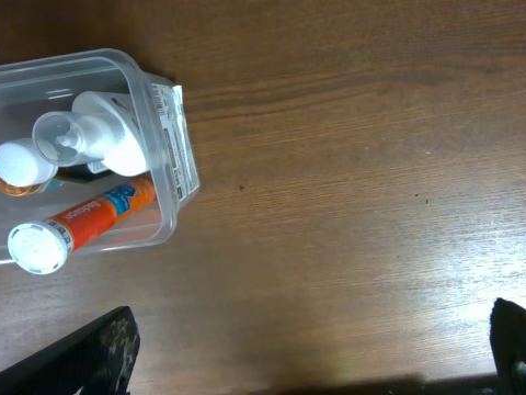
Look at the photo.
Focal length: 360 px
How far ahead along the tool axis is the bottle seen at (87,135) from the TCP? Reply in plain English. Looks like 12.8 cm.
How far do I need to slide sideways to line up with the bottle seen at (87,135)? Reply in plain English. My estimate is 12.4 cm to the left.
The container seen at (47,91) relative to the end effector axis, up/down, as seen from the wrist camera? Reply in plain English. Target offset 2.4 cm up.
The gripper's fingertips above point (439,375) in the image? Yes.
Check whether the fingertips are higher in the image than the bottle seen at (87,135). No.
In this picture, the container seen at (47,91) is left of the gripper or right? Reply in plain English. Left.
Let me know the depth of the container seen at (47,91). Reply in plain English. It's 32.7 cm away.
